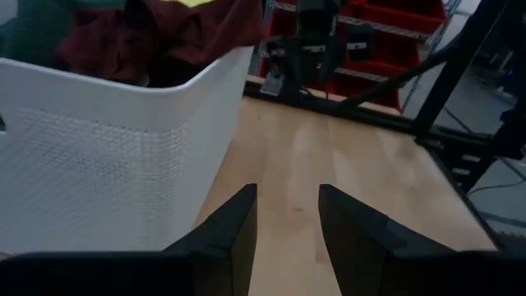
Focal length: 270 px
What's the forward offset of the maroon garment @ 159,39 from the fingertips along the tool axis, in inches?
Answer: approximately 5.9 inches
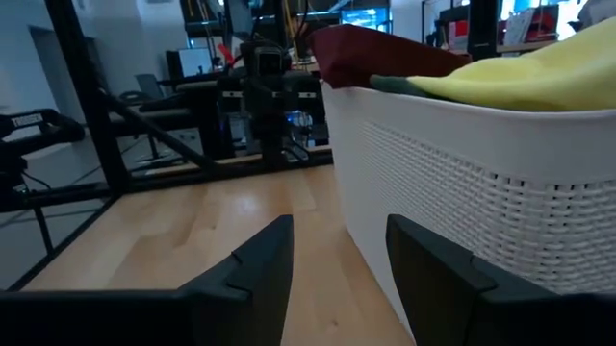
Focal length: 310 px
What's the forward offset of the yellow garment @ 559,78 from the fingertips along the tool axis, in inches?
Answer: approximately 0.9 inches
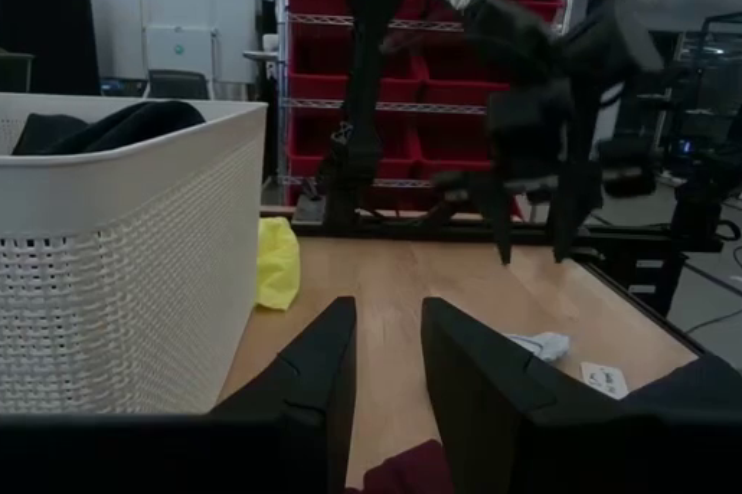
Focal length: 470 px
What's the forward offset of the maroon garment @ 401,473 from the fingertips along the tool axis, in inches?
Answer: approximately 5.2 inches
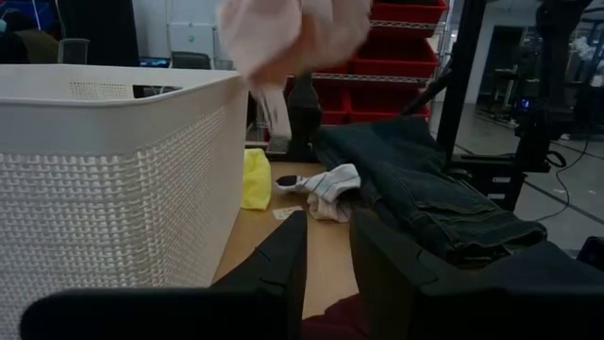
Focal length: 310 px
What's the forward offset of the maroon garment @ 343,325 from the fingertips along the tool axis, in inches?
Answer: approximately 4.7 inches
